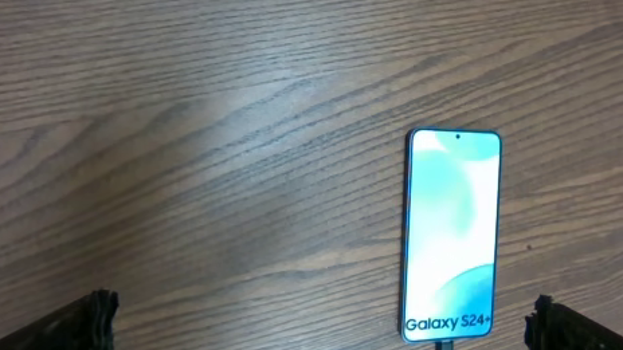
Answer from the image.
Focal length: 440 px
> Roughly how far is point 506,188 from point 211,291 in the actual scene? (in centimeters)
23.4 centimeters
> Is point 149,39 located more distant from the camera compared to the phone at 450,236? Yes or no?
no
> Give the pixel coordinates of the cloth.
I don't see any cloth in this image.
> How far does point 250,255 lie from the point of view of this shot? (in centimeters)
29.8 centimeters
